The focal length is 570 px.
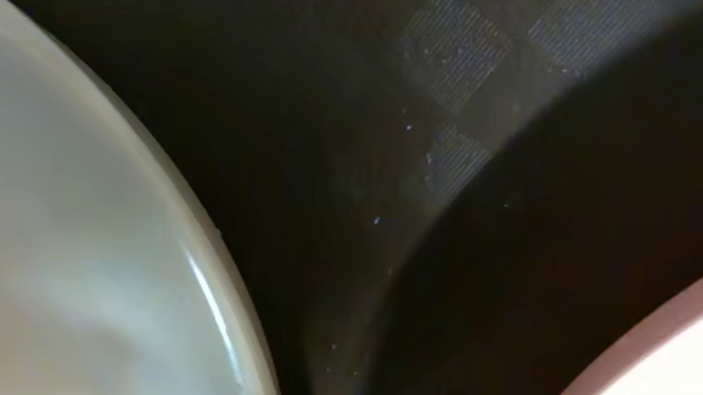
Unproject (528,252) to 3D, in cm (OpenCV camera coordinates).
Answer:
(2.5, 0.8, 8.3)

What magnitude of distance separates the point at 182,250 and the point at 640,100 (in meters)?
0.067

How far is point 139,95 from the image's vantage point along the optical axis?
0.276 ft

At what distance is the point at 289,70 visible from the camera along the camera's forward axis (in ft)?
0.264

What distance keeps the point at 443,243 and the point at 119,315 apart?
0.055 meters

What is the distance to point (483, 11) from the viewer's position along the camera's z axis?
7.6 cm

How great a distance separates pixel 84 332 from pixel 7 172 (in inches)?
1.19

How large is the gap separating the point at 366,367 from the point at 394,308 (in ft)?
0.039

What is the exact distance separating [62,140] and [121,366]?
4.0cm

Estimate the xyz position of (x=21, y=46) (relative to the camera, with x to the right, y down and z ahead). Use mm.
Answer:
(-50, -23, 82)

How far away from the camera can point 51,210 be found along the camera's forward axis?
88 millimetres

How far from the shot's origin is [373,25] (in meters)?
0.078

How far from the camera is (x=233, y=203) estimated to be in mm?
87

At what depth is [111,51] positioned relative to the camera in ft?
0.272

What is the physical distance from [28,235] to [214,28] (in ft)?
0.154

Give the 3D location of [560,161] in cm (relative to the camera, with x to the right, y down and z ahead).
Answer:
(2.7, -0.5, 7.9)

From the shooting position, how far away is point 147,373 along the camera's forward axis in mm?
94

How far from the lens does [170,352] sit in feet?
0.303
